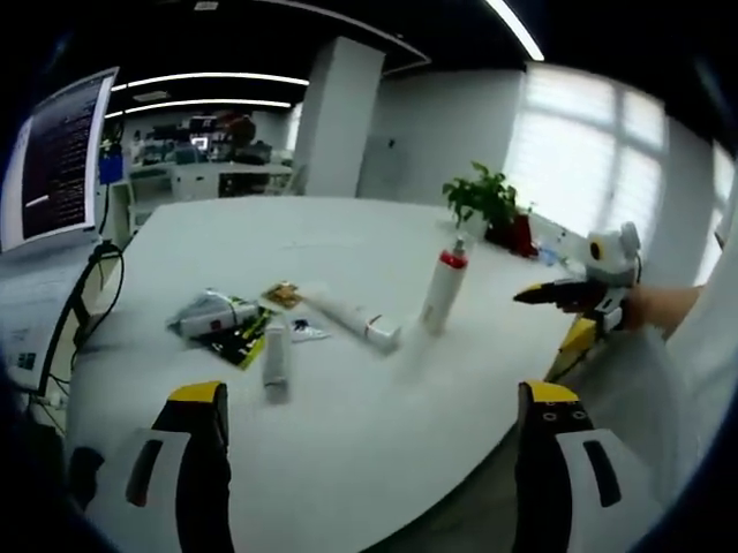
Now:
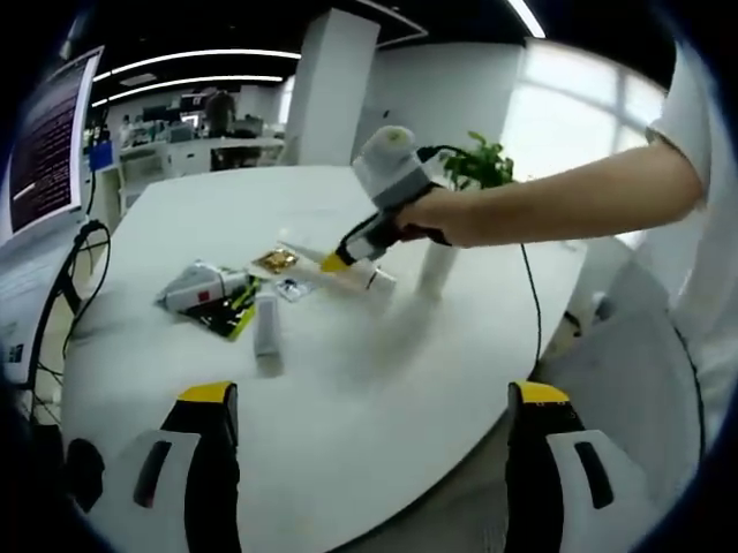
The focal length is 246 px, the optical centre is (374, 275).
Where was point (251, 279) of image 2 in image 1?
[261, 310]
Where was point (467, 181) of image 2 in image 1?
[470, 211]
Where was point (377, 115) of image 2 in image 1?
[383, 145]
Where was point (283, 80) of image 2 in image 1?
[291, 106]
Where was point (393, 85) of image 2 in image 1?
[398, 114]
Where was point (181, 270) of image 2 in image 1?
[193, 296]
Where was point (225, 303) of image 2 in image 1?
[236, 332]
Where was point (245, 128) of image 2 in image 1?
[253, 154]
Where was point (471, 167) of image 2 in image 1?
[474, 198]
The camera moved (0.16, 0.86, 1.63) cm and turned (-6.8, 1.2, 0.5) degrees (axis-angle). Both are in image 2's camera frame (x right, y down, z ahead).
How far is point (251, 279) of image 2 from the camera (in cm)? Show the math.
Same point in image 1: (261, 310)
Lens distortion: too large to triangulate
Depth ≈ 32.9 cm
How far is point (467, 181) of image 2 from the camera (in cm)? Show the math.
Same point in image 1: (470, 211)
Lens distortion: too large to triangulate
Depth ≈ 98.4 cm
